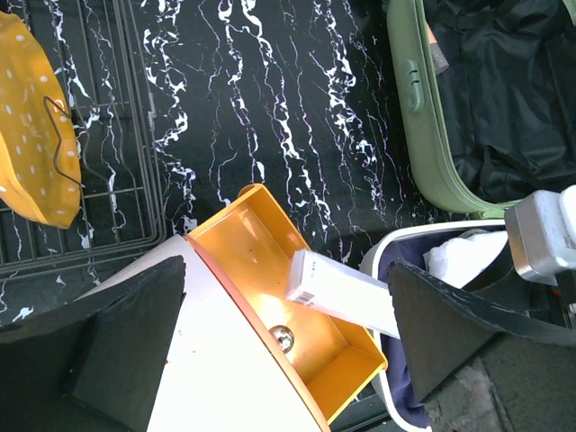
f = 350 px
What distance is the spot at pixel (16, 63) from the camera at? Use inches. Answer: Maybe 13.1 in.
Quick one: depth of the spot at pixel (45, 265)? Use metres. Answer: About 0.364 m from the camera.
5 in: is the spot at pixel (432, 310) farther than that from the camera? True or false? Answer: False
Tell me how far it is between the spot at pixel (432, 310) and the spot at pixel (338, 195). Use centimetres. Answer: ~45.1 cm
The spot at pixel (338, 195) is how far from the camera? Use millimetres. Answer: About 548 mm.
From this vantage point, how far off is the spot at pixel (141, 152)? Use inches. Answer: 16.7 in, roughly.
